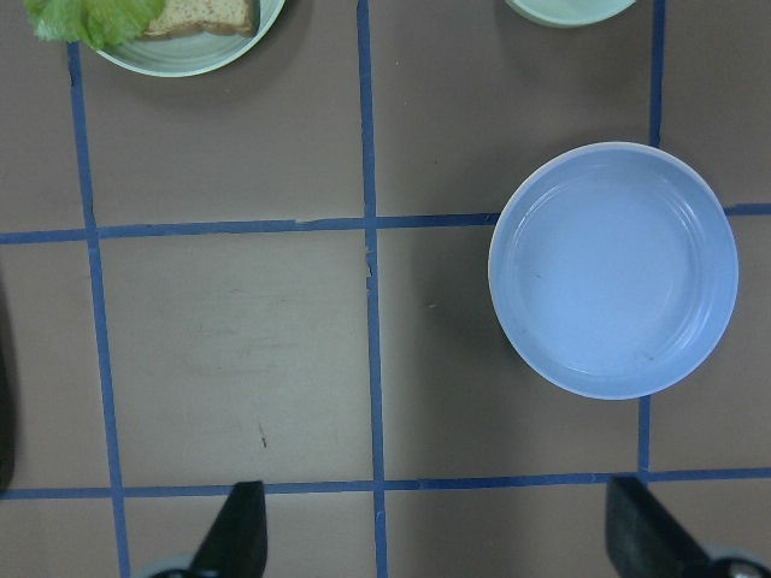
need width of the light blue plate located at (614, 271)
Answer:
19.6 centimetres
